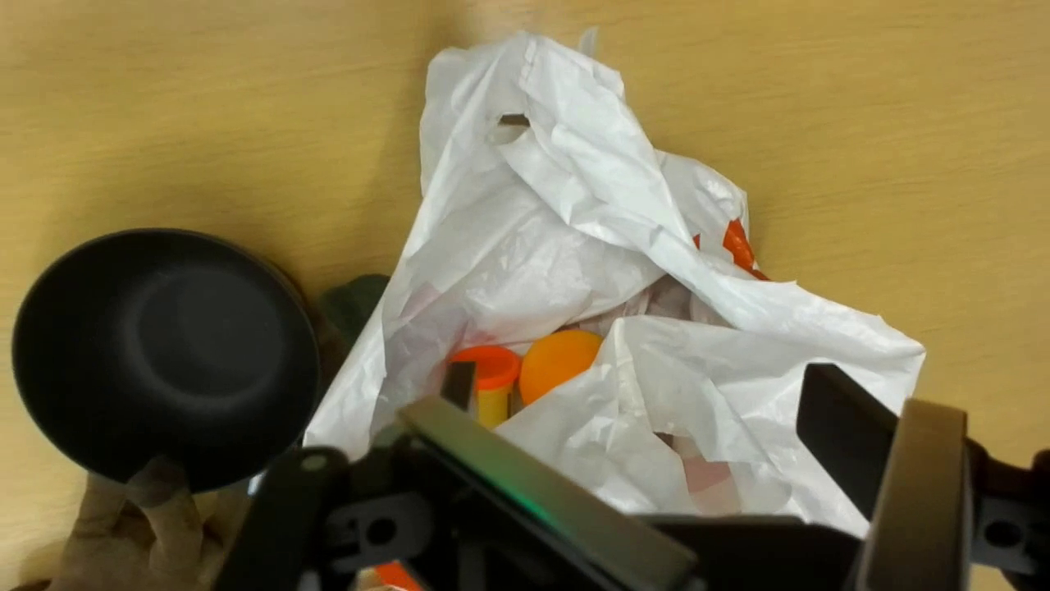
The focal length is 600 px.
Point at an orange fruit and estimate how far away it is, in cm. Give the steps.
Position in the image: (559, 358)
Edge pixels: (519, 380), (596, 334)
Size in pixels = √((596 - 519)² + (380 - 334)²) = 90 px
Physical size ≈ 6.4 cm
Depth = focal length · physical size / size in pixels = 600 · 6.4 / 90 = 42.7 cm
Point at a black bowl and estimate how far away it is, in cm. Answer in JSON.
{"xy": [166, 354], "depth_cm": 42.3}
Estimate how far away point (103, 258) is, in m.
0.36
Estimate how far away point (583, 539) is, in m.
0.08
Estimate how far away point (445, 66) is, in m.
0.37
